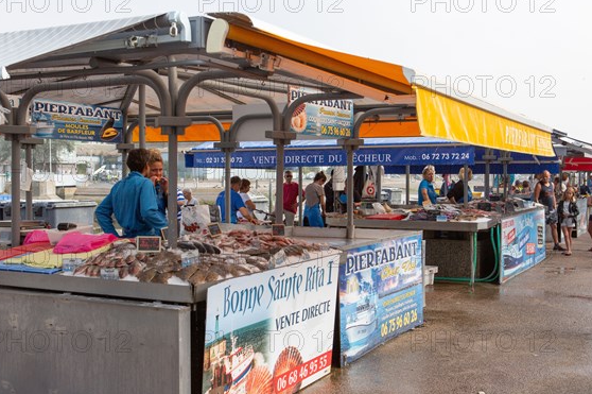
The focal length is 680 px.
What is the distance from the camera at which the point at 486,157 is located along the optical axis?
45.9 ft

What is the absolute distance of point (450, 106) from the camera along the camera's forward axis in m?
6.25

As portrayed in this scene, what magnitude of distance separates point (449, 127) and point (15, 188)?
3.79m

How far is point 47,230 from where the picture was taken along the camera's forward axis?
5828mm

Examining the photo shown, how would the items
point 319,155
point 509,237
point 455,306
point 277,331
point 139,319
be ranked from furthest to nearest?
point 319,155 → point 509,237 → point 455,306 → point 277,331 → point 139,319

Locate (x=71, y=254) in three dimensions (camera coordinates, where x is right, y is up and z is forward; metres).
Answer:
(-1.68, -0.43, 5.09)

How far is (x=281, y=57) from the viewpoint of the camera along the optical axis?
16.0ft

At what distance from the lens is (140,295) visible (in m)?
4.26

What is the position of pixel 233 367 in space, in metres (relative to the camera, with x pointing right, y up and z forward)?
(-0.41, -1.13, 4.50)

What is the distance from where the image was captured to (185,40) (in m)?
3.91

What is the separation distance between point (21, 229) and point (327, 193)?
1230cm

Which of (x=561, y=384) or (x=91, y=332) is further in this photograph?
(x=561, y=384)

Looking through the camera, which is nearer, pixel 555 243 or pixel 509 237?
pixel 509 237

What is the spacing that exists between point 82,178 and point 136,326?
5531 centimetres

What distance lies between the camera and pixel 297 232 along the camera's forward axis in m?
7.73

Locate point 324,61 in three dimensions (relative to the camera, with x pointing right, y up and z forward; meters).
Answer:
(0.21, 1.02, 5.11)

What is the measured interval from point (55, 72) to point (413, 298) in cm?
440

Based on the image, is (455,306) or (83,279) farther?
(455,306)

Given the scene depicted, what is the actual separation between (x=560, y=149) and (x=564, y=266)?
4519 millimetres

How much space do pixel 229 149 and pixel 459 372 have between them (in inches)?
176

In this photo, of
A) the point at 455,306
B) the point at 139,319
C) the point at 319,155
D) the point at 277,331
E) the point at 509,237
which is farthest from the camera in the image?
the point at 319,155

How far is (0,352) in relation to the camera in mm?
4647

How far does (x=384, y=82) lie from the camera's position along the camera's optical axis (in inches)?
228
